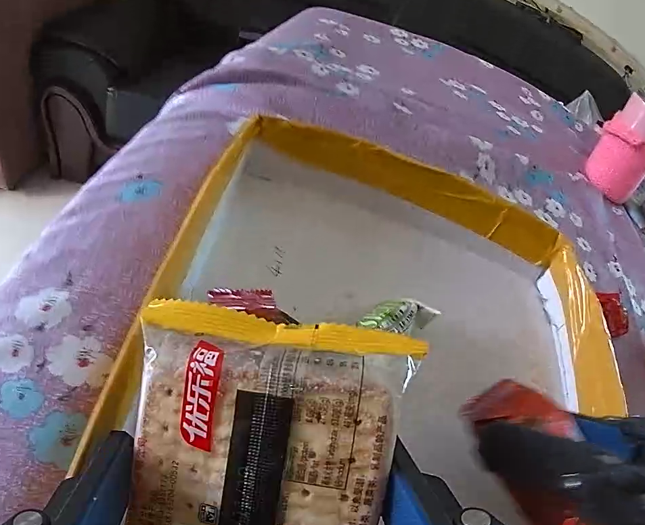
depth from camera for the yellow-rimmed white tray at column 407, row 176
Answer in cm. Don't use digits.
twenty-five centimetres
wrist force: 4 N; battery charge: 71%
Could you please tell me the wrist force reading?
The wrist force reading is 4 N.
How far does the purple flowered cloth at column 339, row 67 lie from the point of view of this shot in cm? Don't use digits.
forty-one centimetres
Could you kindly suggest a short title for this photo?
Packaged snacks and a taped box
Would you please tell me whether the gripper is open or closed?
The gripper appears to be open, with its jaws apart.
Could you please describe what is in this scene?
A shallow white box with yellow tape around its rim sits on a purple cloth with white and blue flowers. In the foreground is a clear packet of biscuit-like food with a yellow top edge and a red label, with a few other shiny wrappers nearby. A pink object stands on the cloth at the right, and dark furniture is visible in the background.
